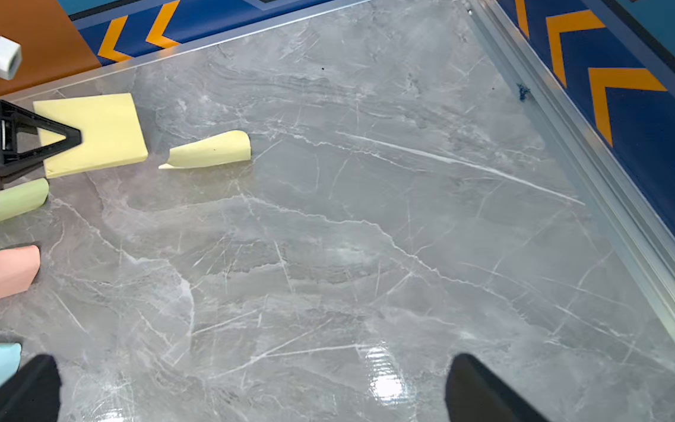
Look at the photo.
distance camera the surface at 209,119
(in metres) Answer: The surface at 209,119 sits about 0.48 metres away.
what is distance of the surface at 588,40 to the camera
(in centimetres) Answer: Estimated at 47 centimetres.
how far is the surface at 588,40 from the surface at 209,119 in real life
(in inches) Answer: Roughly 17 inches.
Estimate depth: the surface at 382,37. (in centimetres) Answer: Somewhere near 52 centimetres.
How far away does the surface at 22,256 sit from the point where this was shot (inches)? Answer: Somewhere near 16 inches.
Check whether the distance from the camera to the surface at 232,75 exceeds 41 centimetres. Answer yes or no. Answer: Yes.
